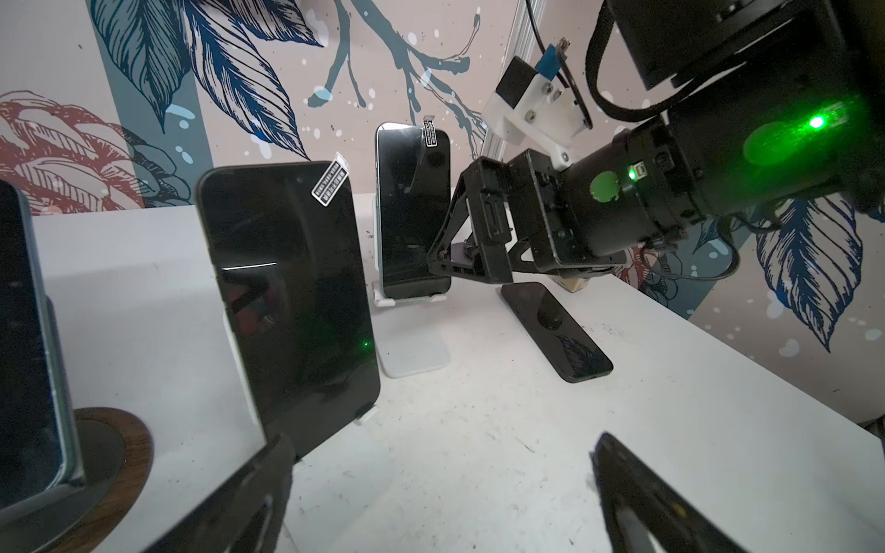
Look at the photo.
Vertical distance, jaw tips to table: 5.4in
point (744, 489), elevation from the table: 0.0in
